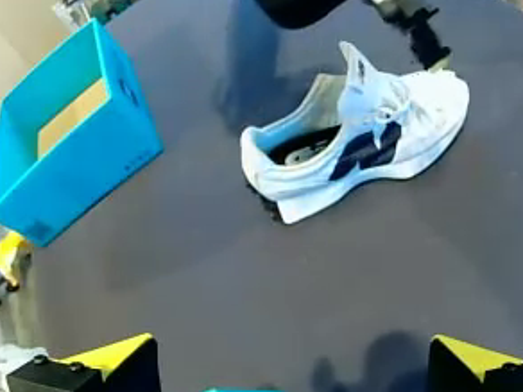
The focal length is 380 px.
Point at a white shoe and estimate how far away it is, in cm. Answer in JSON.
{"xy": [364, 126], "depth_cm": 38.5}
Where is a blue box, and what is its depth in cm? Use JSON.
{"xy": [38, 194], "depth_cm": 50.2}
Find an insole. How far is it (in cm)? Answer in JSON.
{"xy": [301, 145], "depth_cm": 44.9}
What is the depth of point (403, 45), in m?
0.55
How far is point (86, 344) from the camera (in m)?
0.46
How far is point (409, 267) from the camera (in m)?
0.39
